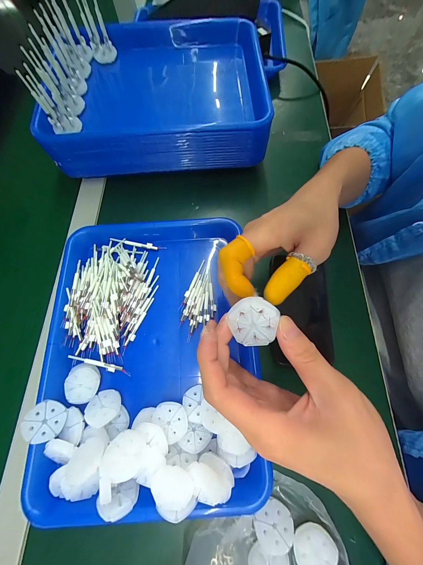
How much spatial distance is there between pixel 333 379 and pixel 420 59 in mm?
2572

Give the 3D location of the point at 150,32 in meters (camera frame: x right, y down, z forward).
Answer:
(-0.104, -0.421, 0.369)

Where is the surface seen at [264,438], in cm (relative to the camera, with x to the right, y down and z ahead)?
(3.2, 9.3, 13.1)

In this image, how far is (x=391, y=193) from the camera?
0.990 feet

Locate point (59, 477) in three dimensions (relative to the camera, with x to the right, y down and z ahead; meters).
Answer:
(-0.151, 0.194, 0.217)

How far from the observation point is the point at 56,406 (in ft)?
0.792

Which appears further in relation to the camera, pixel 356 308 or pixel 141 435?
pixel 356 308

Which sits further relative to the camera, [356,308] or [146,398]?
[356,308]

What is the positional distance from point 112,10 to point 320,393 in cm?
79.8

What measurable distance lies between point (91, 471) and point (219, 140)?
1.342ft

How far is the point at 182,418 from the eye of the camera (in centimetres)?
23.0

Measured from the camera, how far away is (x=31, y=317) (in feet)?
2.784

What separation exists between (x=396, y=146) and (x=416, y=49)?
7.311 ft

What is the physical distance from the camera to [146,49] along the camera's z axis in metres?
0.379

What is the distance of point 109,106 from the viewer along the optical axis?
0.370 m

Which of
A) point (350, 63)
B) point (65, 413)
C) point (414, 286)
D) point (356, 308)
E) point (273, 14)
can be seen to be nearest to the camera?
point (65, 413)

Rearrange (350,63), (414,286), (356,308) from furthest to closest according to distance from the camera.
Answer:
(350,63) > (356,308) > (414,286)

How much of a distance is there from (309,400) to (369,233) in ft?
0.937

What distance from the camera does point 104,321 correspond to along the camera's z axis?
0.277 meters

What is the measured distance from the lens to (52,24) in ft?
1.021

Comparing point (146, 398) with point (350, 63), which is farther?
point (350, 63)

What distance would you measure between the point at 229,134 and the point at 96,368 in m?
0.352

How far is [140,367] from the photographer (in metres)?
0.274
